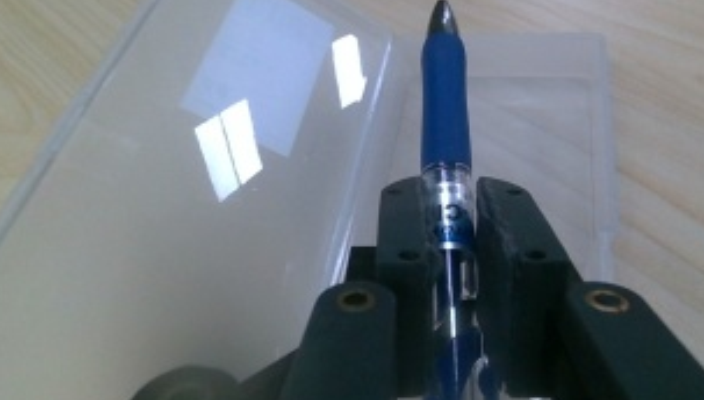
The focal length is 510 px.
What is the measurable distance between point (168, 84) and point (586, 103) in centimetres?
13.3

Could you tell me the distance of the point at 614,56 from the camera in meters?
0.175

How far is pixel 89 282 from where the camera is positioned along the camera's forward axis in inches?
4.36

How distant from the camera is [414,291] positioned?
75 mm

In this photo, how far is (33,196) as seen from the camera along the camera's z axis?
11.1 centimetres

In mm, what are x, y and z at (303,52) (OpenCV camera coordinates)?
(-15, -47, 161)

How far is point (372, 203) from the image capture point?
0.537ft

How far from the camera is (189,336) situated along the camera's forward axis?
118 mm

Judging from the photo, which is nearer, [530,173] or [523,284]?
[523,284]

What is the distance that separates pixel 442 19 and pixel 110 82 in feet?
0.280

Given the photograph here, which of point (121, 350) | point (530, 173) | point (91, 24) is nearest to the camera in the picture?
point (121, 350)

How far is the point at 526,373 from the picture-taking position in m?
0.076

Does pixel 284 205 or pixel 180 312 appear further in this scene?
pixel 284 205

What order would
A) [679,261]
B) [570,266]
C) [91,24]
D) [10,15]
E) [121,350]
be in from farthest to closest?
[10,15] > [91,24] > [679,261] > [121,350] > [570,266]

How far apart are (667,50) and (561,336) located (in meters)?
0.151

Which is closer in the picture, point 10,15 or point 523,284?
point 523,284

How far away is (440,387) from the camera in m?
0.085

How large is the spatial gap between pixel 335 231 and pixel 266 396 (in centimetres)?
8.7

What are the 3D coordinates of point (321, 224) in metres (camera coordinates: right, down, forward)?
(-0.008, 0.007, 0.147)

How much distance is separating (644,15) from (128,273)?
0.195 m

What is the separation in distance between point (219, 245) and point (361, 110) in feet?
0.220

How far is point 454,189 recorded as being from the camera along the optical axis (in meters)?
0.098

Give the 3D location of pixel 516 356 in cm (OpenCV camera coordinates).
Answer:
(2.5, 2.4, 7.6)
